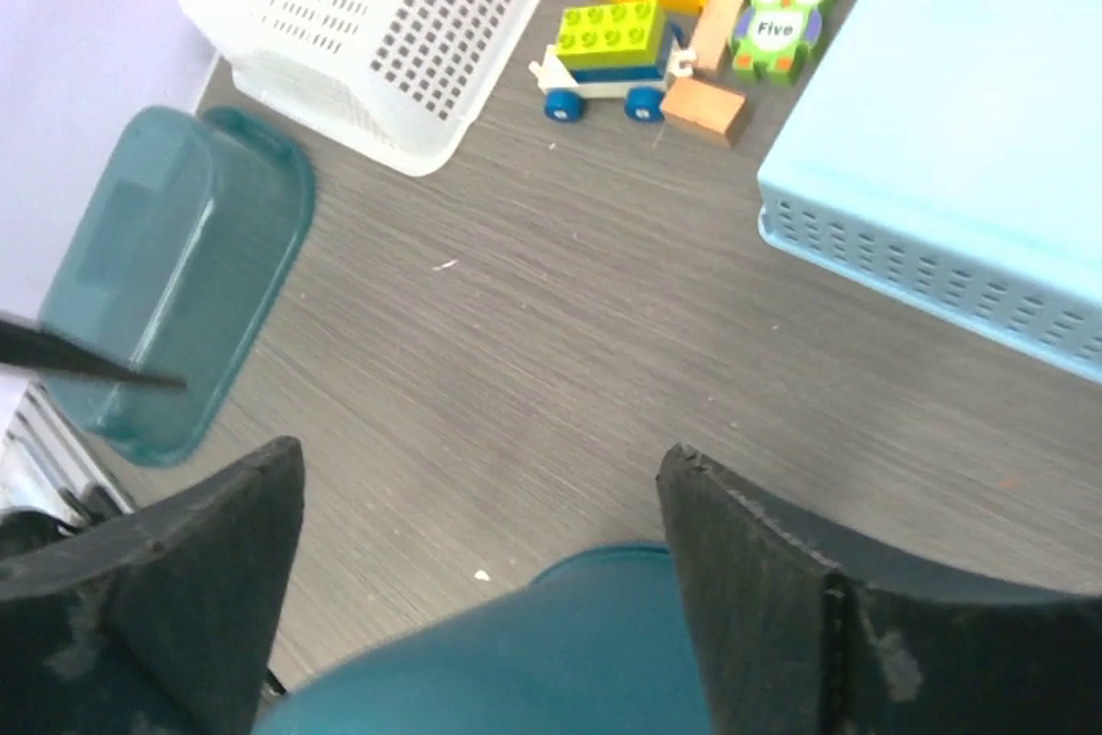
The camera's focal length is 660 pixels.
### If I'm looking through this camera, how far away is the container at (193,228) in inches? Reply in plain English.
Seen from the camera, the container at (193,228) lies at a depth of 22.6 inches.

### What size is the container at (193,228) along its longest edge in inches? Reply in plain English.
The longest measurement of the container at (193,228) is around 13.6 inches.

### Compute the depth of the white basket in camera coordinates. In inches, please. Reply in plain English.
In camera coordinates, the white basket has a depth of 19.3 inches.

